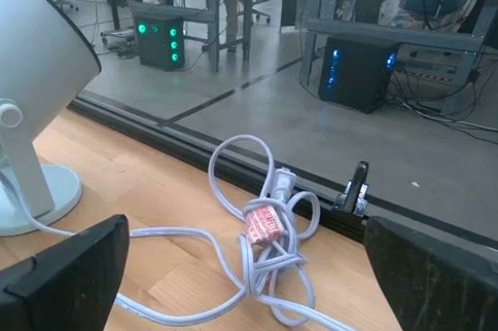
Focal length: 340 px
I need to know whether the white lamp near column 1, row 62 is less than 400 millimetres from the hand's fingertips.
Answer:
Yes
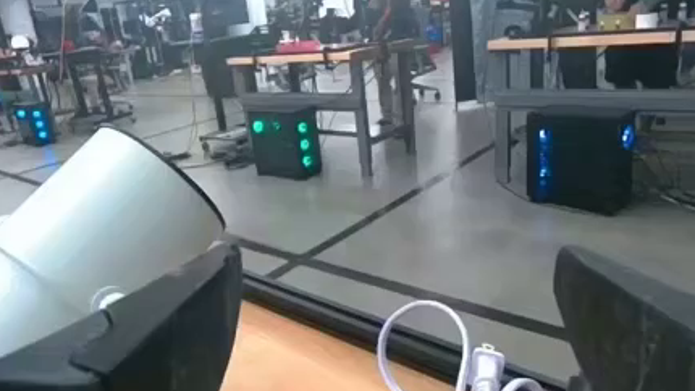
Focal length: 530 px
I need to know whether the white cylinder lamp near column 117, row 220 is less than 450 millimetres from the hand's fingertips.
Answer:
Yes
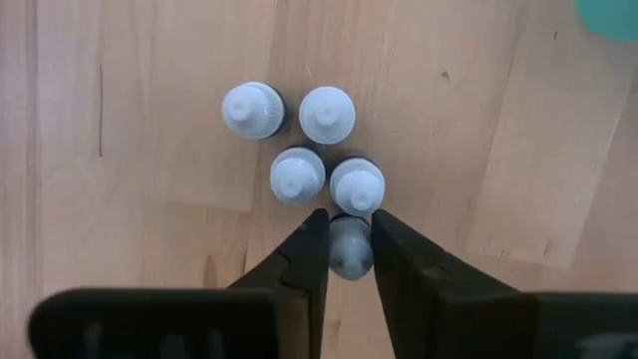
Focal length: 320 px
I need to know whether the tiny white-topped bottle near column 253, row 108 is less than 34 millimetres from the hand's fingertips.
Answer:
No
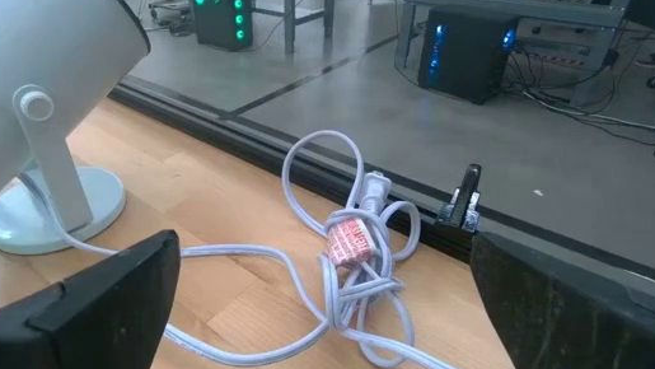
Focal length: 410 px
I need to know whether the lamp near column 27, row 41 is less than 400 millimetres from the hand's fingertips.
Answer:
Yes
